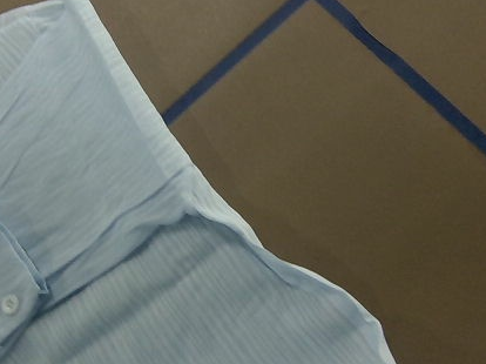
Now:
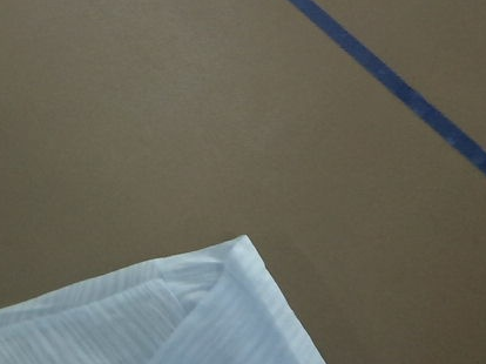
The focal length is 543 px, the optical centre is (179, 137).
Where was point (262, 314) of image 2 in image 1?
[81, 24]
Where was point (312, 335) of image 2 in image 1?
[118, 41]
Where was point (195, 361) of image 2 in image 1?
[44, 60]
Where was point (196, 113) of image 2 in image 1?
out of view
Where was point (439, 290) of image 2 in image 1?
[199, 6]
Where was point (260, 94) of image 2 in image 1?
out of view
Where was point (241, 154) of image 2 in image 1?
out of view
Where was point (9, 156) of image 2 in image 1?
out of view
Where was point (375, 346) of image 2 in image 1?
[155, 43]
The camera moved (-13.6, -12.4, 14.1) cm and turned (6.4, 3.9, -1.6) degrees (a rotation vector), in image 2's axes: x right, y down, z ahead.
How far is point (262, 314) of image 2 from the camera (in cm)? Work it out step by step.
Same point in image 1: (81, 24)
Lens distortion: small
Corrected for the turn = (81, 24) rotated by (-6.4, -3.9, 1.6) degrees = (47, 82)
Shift in y = 82 - 314 = -232 px
Pixels from centre = 82 - 137 = -55 px
Depth = (focal length × move down - pixels from centre × move ahead) / shift = (543 × (-12.4) - (-55) × 14.1) / (-232) = (-6733.2 - (-775.5)) / (-232) = -5957.7 / (-232) = 25.7 cm
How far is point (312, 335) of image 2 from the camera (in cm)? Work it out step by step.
Same point in image 1: (118, 41)
Lens distortion: small
Corrected for the turn = (118, 41) rotated by (-6.4, -3.9, 1.6) degrees = (83, 100)
Shift in y = 100 - 335 = -235 px
Pixels from centre = 100 - 137 = -37 px
Depth = (focal length × move down - pixels from centre × move ahead) / shift = (543 × (-12.4) - (-37) × 14.1) / (-235) = (-6733.2 - (-521.7)) / (-235) = -6211.5 / (-235) = 26.4 cm
